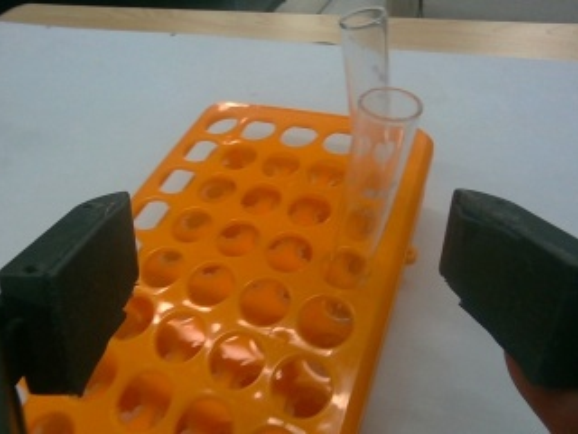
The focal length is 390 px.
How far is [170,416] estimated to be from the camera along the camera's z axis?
0.382ft

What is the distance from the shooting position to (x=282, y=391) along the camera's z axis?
119 millimetres

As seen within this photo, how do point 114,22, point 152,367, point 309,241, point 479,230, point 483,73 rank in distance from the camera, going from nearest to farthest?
point 479,230
point 152,367
point 309,241
point 483,73
point 114,22

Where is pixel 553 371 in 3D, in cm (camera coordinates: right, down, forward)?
(4.6, 2.7, 7.1)

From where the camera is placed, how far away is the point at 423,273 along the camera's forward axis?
19.6 cm

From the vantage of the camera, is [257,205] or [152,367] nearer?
[152,367]

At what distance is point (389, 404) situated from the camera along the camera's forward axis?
16.0 centimetres

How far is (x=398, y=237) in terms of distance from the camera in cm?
15.1

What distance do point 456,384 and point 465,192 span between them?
10.6 centimetres

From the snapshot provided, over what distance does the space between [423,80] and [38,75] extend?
0.374 m

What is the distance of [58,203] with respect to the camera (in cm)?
25.8

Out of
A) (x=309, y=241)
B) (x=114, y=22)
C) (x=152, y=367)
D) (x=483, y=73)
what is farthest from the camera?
(x=114, y=22)

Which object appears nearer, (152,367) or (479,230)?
(479,230)

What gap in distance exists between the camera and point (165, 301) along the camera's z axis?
0.467 feet

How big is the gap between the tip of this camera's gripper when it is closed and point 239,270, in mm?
43

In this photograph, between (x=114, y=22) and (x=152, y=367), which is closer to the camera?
(x=152, y=367)

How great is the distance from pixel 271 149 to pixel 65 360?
0.143 metres

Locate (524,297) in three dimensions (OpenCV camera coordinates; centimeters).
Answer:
(4.3, 1.5, 7.5)

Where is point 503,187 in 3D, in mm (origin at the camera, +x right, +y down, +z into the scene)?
(118, -17, 225)

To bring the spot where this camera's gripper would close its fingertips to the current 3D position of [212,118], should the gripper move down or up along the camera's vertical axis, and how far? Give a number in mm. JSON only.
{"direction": "up", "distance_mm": 61}

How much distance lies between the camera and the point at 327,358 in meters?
0.123

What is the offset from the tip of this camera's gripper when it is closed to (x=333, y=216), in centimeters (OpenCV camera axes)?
(1.7, -0.7, 4.8)

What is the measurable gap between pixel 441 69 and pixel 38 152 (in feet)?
1.051

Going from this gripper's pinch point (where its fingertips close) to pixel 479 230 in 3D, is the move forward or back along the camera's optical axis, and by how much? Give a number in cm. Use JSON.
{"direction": "back", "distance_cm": 2.9}

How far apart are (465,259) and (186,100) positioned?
0.284 m

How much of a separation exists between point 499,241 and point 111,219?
0.079 meters

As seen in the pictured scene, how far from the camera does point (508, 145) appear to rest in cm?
24.4
